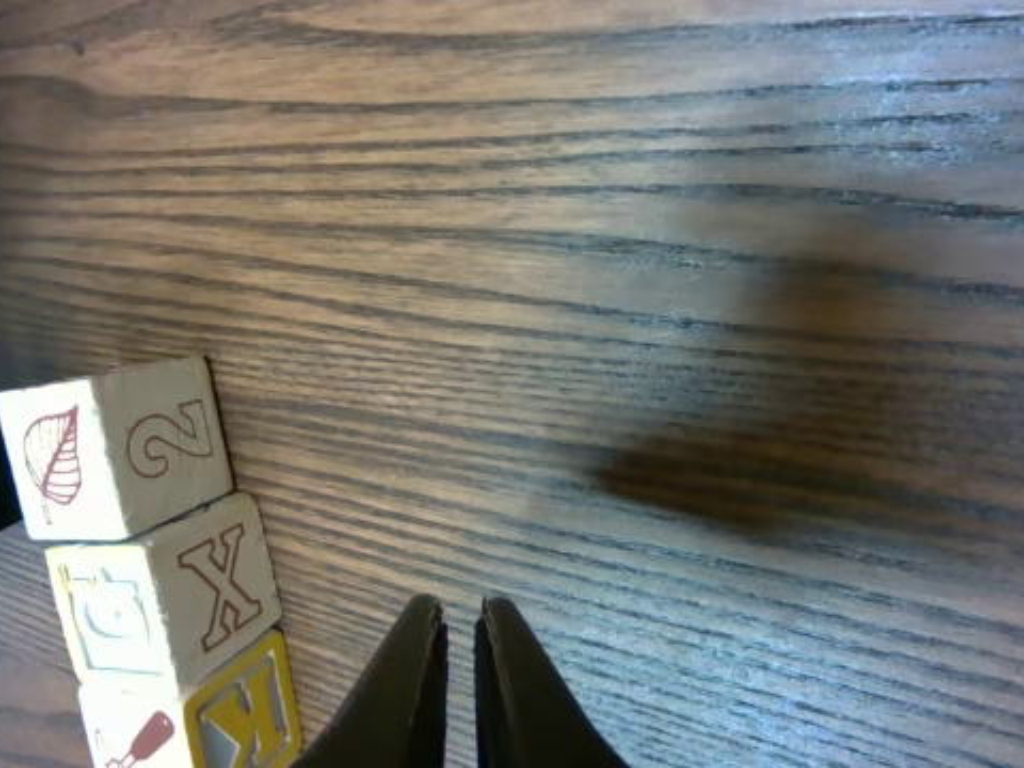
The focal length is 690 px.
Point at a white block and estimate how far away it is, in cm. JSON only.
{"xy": [114, 440], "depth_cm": 12.4}
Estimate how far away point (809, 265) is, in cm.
9.7
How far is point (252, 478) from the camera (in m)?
0.149
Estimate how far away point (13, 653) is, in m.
0.204
